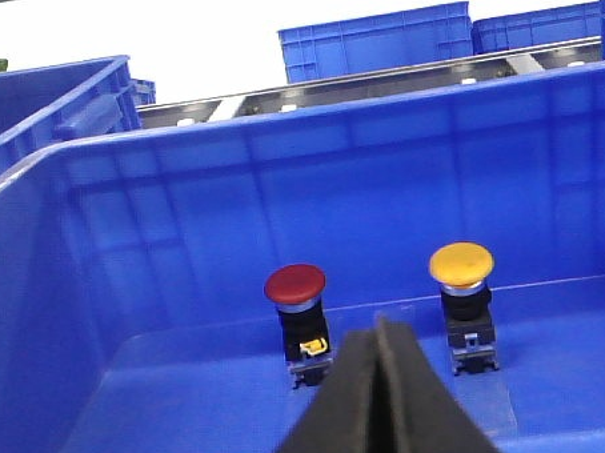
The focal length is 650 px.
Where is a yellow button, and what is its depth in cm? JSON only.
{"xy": [459, 264], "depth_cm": 39.5}
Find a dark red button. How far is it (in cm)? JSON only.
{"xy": [296, 284], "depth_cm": 41.2}
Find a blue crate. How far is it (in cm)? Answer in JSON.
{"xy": [112, 355], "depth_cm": 48.8}
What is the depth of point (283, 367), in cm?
45.8
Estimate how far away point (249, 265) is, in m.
0.489
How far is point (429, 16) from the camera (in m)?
1.468
